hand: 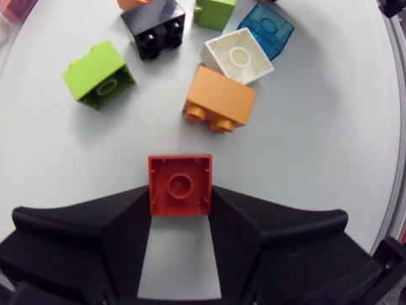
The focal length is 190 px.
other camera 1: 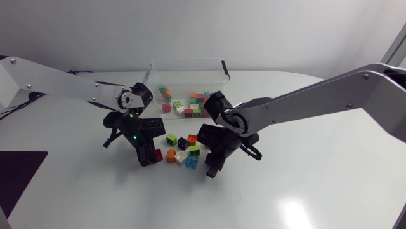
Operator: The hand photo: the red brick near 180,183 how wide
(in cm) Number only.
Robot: 3.0
